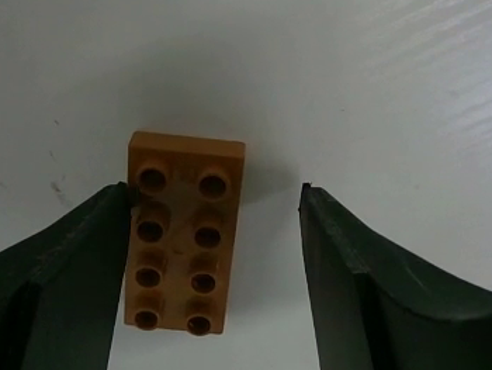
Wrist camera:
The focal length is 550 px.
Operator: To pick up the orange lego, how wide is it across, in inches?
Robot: 1.1 inches
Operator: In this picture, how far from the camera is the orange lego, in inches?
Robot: 5.9 inches
